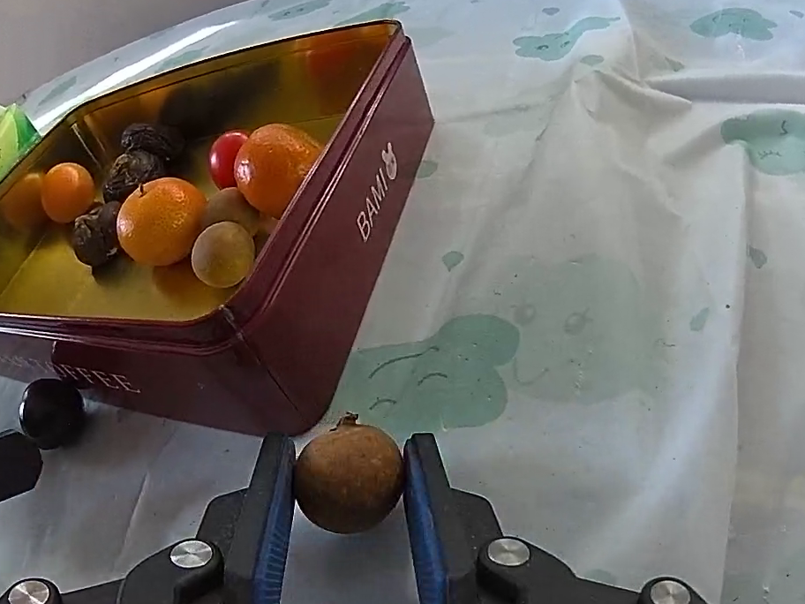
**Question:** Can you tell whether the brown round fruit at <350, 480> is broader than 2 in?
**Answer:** No.

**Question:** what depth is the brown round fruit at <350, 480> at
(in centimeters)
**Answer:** ~10.3 cm.

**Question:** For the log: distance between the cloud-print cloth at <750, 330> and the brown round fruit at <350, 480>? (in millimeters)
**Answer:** ~116 mm.

